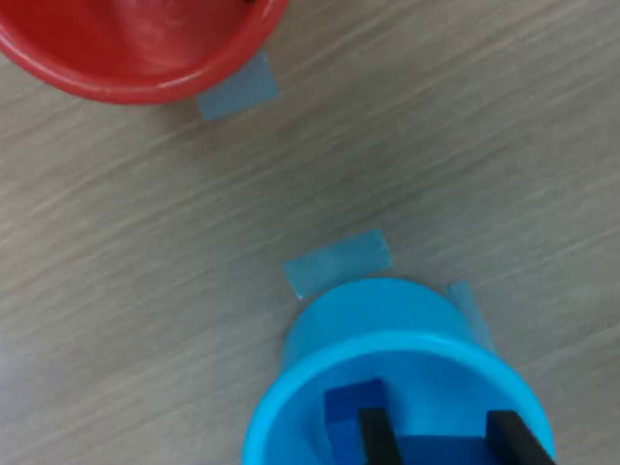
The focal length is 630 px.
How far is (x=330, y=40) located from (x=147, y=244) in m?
0.111

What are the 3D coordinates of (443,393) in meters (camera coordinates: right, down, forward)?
(0.057, 0.069, 0.269)

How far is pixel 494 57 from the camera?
0.782 feet

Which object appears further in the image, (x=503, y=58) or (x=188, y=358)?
(x=188, y=358)

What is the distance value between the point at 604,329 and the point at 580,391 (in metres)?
0.030

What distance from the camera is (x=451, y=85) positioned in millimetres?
242

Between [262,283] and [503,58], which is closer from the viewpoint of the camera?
[503,58]

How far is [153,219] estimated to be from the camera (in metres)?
0.259

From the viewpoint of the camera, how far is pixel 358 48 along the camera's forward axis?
0.239 metres

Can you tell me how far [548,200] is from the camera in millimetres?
253

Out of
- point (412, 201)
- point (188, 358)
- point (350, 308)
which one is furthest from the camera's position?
point (188, 358)

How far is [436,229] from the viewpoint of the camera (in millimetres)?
258

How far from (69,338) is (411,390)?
0.491 ft

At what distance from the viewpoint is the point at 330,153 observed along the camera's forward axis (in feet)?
0.821

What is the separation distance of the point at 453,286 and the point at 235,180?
0.101 metres

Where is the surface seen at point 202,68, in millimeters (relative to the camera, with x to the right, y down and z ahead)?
(-29, -44, 170)

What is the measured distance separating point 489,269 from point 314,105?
0.325 feet

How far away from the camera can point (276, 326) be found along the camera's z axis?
27.2 cm

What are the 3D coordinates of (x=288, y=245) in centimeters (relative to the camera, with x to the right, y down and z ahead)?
(-0.9, 0.5, 26.1)

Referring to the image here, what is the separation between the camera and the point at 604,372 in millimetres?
274

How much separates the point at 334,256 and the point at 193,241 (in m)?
0.059

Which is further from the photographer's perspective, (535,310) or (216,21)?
(535,310)

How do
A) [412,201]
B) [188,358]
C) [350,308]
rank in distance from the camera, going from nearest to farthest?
[350,308] < [412,201] < [188,358]
